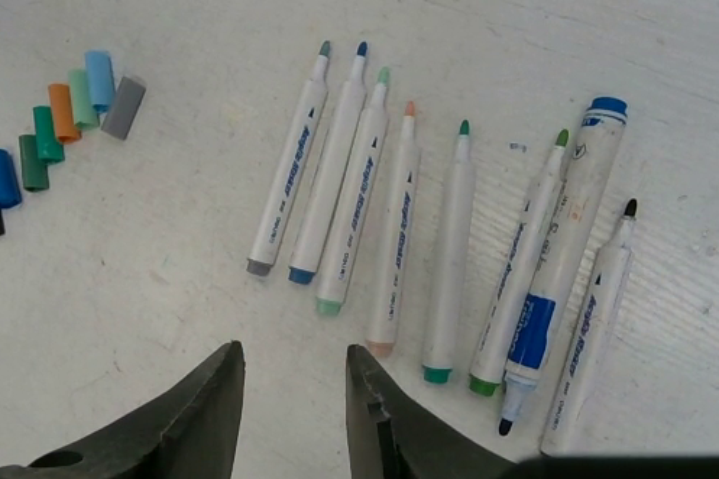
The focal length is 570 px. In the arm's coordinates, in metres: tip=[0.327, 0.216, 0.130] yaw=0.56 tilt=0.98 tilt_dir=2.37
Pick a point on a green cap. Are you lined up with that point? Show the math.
Green cap: pixel (437, 376)
Spot straight below the gripper: (383, 344)
Gap right in the picture ~ 0.023 m
Gap up in the picture ~ -0.013 m
Picture right, in the arm's axes = (cos(yaw), sin(yaw)) = (cos(0.56), sin(0.56)) = (0.847, 0.531)
Picture up, in the arm's axes = (-sin(yaw), cos(yaw)) = (-0.531, 0.847)
Move = gap right * picture right + gap up * picture up = 0.023 * (0.847, 0.531) + (-0.013) * (-0.531, 0.847) = (0.026, 0.001) m
Target = tip + move = (0.327, 0.216) + (0.026, 0.001) = (0.353, 0.217) m
Length of the move = sqrt(0.026**2 + 0.001**2) = 0.026 m
Lined up (within 0.02 m)? 0.026 >= 0.02, so no
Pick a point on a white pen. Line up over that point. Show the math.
White pen: pixel (298, 141)
Spot straight below the gripper: (383, 344)
Gap right in the picture ~ -0.039 m
Gap up in the picture ~ 0.093 m
Picture right, in the arm's axes = (cos(yaw), sin(yaw)) = (cos(0.56), sin(0.56)) = (0.847, 0.531)
Picture up, in the arm's axes = (-sin(yaw), cos(yaw)) = (-0.531, 0.847)
Move = gap right * picture right + gap up * picture up = -0.039 * (0.847, 0.531) + 0.093 * (-0.531, 0.847) = (-0.082, 0.058) m
Target = tip + move = (0.327, 0.216) + (-0.082, 0.058) = (0.245, 0.274) m
Length of the move = sqrt((-0.082)**2 + 0.058**2) = 0.100 m
Lined up already (within 0.02 m)? 0.100 >= 0.02, so no
